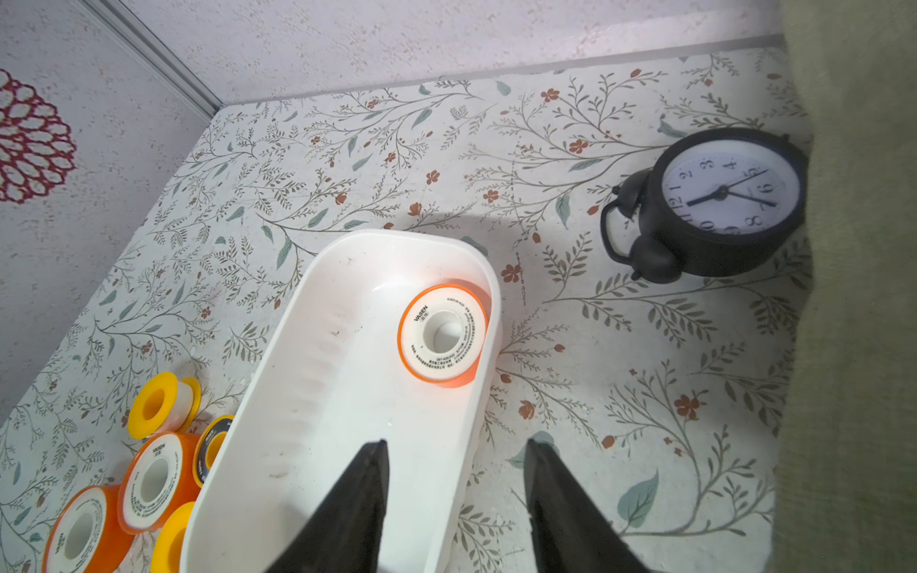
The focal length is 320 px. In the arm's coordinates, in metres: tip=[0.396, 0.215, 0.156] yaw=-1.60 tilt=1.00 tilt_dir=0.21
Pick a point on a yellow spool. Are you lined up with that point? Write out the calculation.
Yellow spool: pixel (151, 419)
Going straight down, the gripper lands at: (528, 466)
Offset right in the picture ≈ -0.353 m
Offset up in the picture ≈ 0.033 m
Picture right, in the arm's axes = (cos(yaw), sin(yaw)) = (cos(-1.60), sin(-1.60)) = (-0.029, -1.000)
Picture up, in the arm's axes = (-sin(yaw), cos(yaw)) = (1.000, -0.029)
Move = offset right × picture right + offset up × picture up = -0.353 × (-0.029, -1.000) + 0.033 × (1.000, -0.029) = (0.043, 0.352) m
Goal = tip + move = (0.396, 0.215) + (0.043, 0.352) = (0.439, 0.567) m
Distance to move = √(0.043² + 0.352²) = 0.355 m
Lined up (within 0.02 m)? 0.355 ≥ 0.02, so no
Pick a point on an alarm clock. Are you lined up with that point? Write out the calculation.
Alarm clock: pixel (718, 197)
Going straight down, the gripper lands at: (528, 466)
Offset right in the picture ≈ 0.145 m
Offset up in the picture ≈ 0.147 m
Picture right, in the arm's axes = (cos(yaw), sin(yaw)) = (cos(-1.60), sin(-1.60)) = (-0.029, -1.000)
Picture up, in the arm's axes = (-sin(yaw), cos(yaw)) = (1.000, -0.029)
Move = offset right × picture right + offset up × picture up = 0.145 × (-0.029, -1.000) + 0.147 × (1.000, -0.029) = (0.143, -0.149) m
Goal = tip + move = (0.396, 0.215) + (0.143, -0.149) = (0.539, 0.066) m
Distance to move = √(0.143² + (-0.149)²) = 0.207 m
Lined up (within 0.02 m)? 0.207 ≥ 0.02, so no
